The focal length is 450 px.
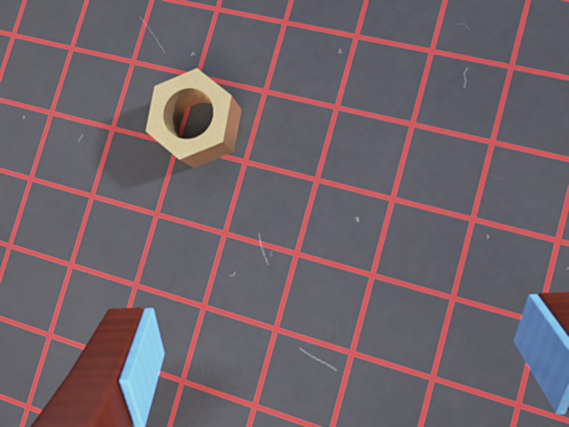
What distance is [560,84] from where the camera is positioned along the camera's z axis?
14.0 centimetres

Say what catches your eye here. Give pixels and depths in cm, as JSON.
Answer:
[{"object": "nut", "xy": [175, 106], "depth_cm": 15.0}]

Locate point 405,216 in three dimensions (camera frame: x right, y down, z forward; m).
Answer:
(0.038, 0.001, 0.143)

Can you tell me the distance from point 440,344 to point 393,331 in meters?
0.014

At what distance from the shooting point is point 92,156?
16.1 centimetres

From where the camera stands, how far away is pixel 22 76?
168mm

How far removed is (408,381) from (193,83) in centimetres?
11.4

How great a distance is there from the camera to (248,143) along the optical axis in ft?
0.502

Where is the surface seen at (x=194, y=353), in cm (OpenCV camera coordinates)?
(-3.0, 4.6, 14.8)

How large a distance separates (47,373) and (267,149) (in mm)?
107

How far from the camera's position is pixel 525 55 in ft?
0.469

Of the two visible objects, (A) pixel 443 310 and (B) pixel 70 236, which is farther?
(B) pixel 70 236

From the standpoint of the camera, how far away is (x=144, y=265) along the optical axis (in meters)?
0.154

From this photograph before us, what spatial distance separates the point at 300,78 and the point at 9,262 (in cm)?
12.1

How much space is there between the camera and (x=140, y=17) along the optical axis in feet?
0.536

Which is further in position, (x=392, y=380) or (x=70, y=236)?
(x=70, y=236)

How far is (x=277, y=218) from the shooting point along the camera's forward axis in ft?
0.489
